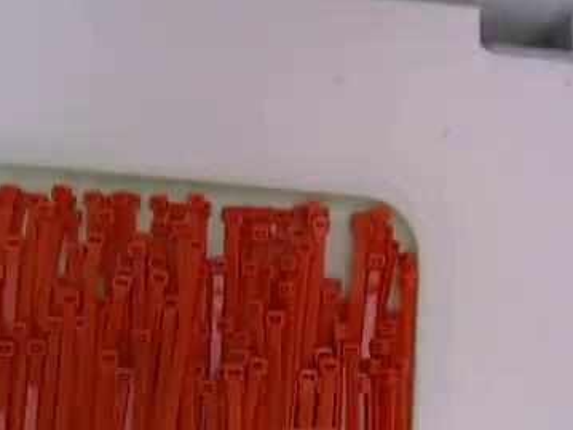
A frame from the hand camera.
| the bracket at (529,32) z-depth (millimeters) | 398 |
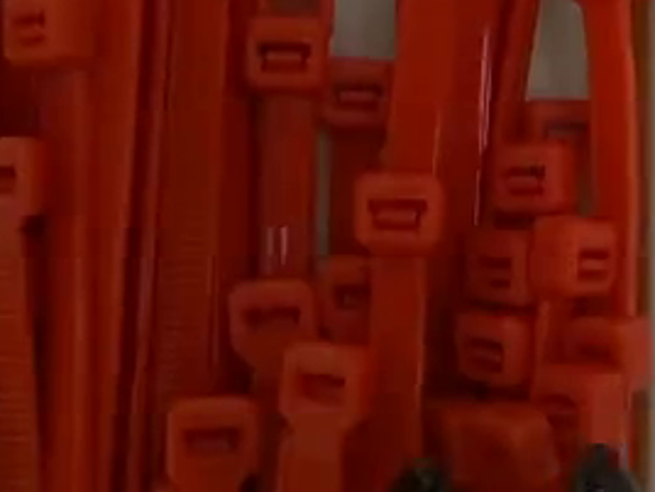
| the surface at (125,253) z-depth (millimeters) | 106 |
